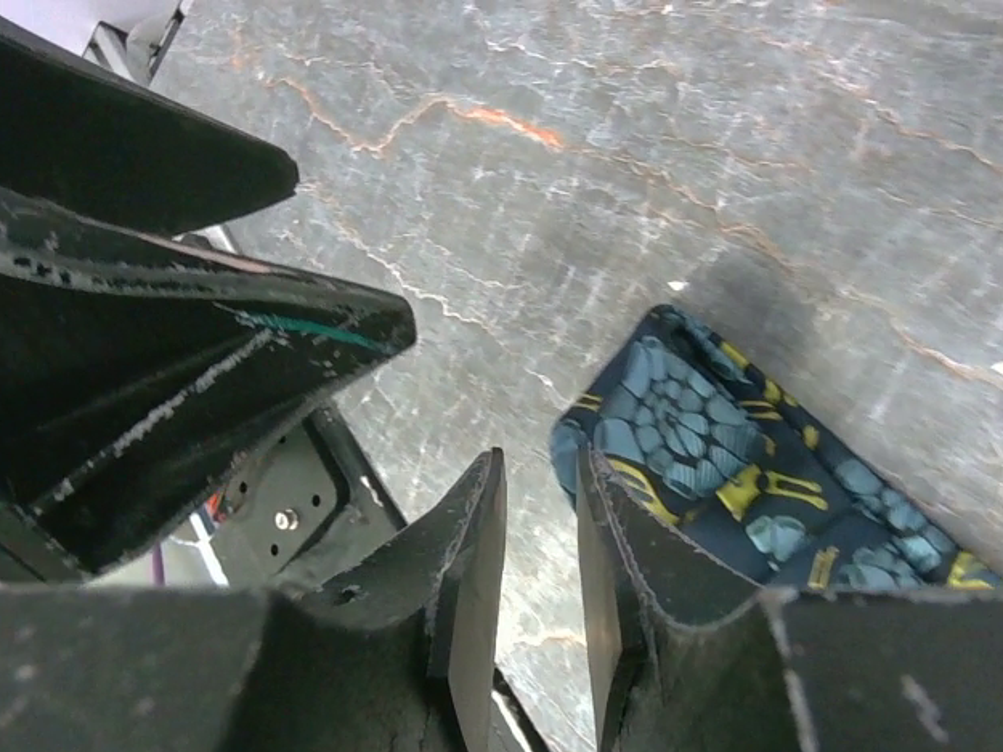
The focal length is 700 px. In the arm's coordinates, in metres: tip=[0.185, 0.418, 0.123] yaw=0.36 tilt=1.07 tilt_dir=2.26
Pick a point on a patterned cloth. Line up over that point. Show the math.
Patterned cloth: pixel (732, 464)
Going straight down, the gripper lands at: (633, 462)
Gap right in the image ≈ 0.024 m
Gap up in the image ≈ -0.001 m
Image right, in the arm's axes = (cos(yaw), sin(yaw)) = (cos(0.36), sin(0.36)) = (0.936, 0.352)
Image up, in the arm's axes = (-sin(yaw), cos(yaw)) = (-0.352, 0.936)
Move = gap right * image right + gap up * image up = 0.024 * (0.936, 0.352) + (-0.001) * (-0.352, 0.936) = (0.023, 0.008) m
Goal = tip + move = (0.185, 0.418) + (0.023, 0.008) = (0.208, 0.426) m
Distance to move = sqrt(0.023^2 + 0.008^2) = 0.024 m
Lined up to begin with (within 0.02 m)? 0.024 >= 0.02, so no
